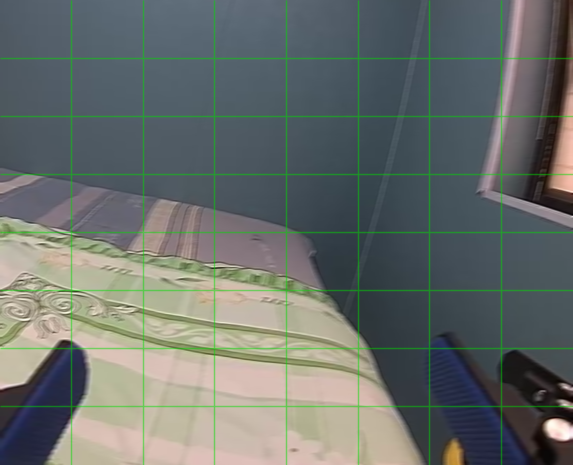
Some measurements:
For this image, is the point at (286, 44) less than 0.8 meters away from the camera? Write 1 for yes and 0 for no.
0
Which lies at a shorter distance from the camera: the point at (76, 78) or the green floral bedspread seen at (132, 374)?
The green floral bedspread seen at (132, 374)
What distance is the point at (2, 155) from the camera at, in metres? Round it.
1.7 meters
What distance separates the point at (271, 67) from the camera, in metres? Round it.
1.8 meters
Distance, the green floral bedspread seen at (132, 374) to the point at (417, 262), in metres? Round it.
1.1 meters
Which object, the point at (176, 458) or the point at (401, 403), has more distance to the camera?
The point at (401, 403)
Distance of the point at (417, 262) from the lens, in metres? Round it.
1.4 meters
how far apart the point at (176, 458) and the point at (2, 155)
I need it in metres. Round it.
1.9 meters
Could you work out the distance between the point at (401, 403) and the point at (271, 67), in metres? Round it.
1.4 meters
